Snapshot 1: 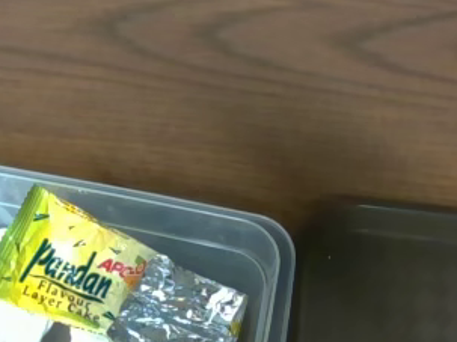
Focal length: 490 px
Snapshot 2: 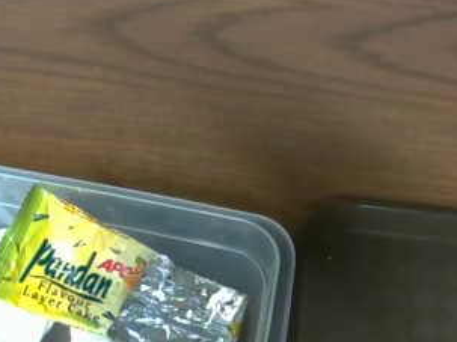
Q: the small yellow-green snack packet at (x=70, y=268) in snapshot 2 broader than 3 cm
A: yes
